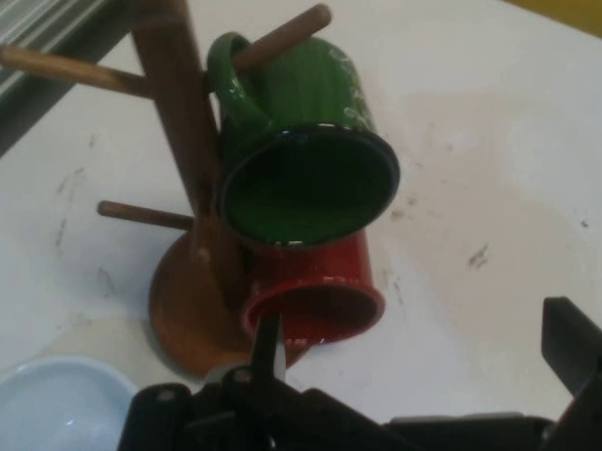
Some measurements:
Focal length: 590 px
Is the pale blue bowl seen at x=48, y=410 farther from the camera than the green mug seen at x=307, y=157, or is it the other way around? pale blue bowl
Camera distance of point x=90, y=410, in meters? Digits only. 0.435
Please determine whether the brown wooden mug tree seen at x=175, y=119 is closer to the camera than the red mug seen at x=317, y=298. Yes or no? Yes
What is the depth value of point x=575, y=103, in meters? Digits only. 0.606
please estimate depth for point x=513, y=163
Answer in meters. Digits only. 0.570
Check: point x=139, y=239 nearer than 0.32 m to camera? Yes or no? No
